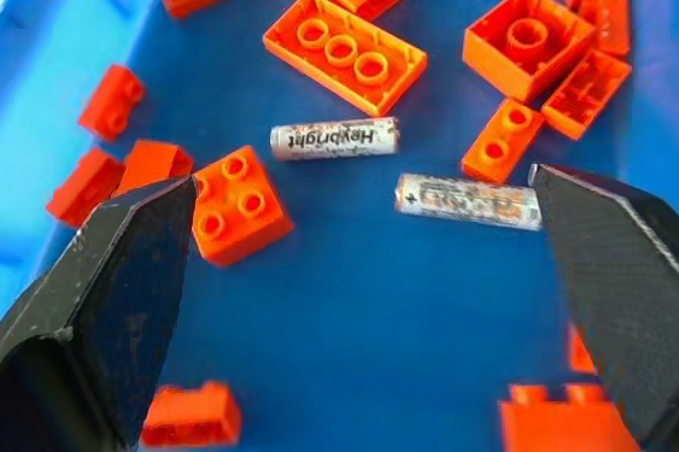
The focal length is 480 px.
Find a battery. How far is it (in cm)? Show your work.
Location: (450, 199)
Edges: (466, 219), (472, 181)
Size in pixels = √((472 − 466)² + (219 − 181)²) = 38 px
Real size ≈ 1.2 cm
Depth = focal length × real size ÷ size in pixels = 480 × 1.2 ÷ 38 = 15.2 cm
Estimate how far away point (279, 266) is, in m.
0.164
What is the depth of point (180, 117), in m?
0.199
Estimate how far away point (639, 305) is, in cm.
6.7
